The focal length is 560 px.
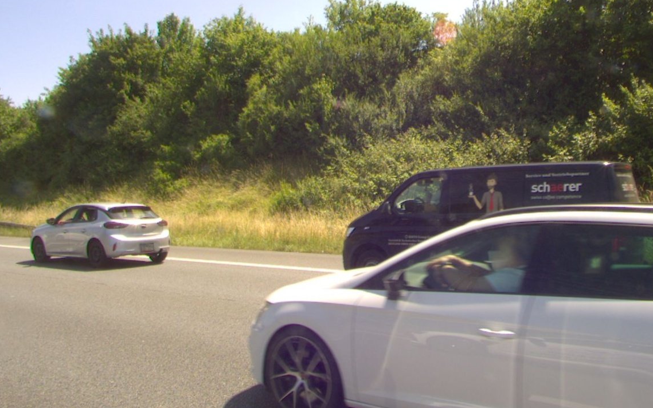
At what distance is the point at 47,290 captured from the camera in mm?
10159

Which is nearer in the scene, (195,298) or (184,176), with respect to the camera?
(195,298)

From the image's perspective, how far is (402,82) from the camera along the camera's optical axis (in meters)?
26.7

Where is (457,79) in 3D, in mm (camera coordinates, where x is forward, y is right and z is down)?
(23969, 5722, -5241)

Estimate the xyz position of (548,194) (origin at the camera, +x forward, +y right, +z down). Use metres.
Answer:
(7.30, 3.00, -0.12)

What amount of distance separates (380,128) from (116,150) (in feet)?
59.5

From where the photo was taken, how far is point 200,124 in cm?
3331

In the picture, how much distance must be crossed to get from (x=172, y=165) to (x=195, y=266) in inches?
773

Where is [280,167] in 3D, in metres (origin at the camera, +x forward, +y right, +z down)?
(28.15, -2.18, -1.73)

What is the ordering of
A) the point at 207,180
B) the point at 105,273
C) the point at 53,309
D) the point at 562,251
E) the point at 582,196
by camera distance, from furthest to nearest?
the point at 207,180, the point at 105,273, the point at 53,309, the point at 582,196, the point at 562,251

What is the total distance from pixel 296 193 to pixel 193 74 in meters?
19.3

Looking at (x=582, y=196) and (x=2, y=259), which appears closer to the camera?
(x=582, y=196)

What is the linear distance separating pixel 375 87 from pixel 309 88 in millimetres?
3246

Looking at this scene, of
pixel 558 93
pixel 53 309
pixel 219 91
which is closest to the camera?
pixel 53 309

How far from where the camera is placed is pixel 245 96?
1329 inches

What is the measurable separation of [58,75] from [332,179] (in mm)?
26230

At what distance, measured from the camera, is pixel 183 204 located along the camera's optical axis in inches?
1103

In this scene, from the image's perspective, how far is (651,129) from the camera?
53.3ft

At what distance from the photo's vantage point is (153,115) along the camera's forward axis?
120 ft

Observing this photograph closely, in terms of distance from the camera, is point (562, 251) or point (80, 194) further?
point (80, 194)

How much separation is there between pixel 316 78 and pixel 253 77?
7.65 m

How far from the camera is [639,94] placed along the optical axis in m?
16.6

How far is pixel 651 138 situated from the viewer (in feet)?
54.2
